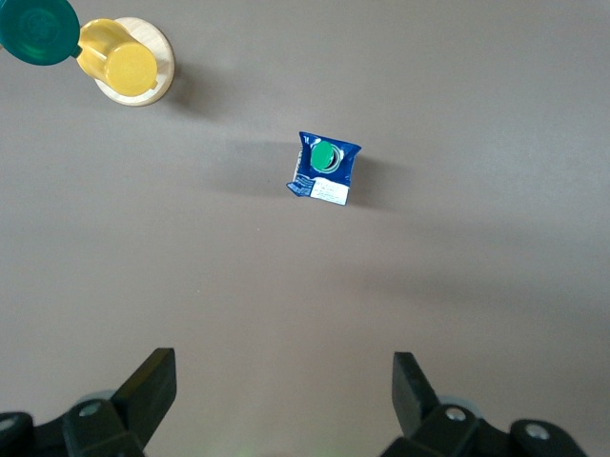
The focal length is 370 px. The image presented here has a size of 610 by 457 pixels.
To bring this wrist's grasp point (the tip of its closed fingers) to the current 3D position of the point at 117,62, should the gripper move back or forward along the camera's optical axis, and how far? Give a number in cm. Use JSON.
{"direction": "forward", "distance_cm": 26.4}

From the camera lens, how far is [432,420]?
0.344 feet

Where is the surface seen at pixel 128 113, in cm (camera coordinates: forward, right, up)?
(59.8, -29.3, 19.4)

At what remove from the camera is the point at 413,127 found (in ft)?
1.903

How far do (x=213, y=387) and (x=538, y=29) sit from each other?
2.602 ft

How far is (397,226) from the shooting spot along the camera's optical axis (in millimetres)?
609

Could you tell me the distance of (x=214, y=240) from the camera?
2.063 feet

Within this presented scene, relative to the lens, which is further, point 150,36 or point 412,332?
point 412,332

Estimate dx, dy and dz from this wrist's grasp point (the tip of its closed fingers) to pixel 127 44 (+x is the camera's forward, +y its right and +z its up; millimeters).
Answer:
(262, -200, 282)

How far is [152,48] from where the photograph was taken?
567mm

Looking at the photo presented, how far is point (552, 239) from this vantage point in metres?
0.598

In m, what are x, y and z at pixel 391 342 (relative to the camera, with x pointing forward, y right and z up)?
(0.644, 0.145, -0.192)

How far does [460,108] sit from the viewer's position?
571 mm

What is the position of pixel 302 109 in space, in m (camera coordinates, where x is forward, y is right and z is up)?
(0.585, -0.009, 0.195)

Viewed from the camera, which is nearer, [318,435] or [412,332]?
[412,332]

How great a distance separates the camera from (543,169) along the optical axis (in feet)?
1.902

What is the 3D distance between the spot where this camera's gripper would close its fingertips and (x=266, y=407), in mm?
582

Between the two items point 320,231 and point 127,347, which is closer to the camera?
point 320,231

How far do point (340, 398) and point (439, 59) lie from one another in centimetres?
59.4

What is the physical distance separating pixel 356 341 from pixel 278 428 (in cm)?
22.8

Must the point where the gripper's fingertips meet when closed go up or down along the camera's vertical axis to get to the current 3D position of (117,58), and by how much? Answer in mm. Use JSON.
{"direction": "up", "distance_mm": 265}

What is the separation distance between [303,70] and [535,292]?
52.6cm

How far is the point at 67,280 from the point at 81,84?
13.23 inches

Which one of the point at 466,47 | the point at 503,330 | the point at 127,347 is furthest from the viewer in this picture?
the point at 127,347

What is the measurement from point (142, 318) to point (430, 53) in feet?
2.141

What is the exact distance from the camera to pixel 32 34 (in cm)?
30.5

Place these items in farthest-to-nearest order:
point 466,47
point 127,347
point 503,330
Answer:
point 127,347 > point 503,330 > point 466,47
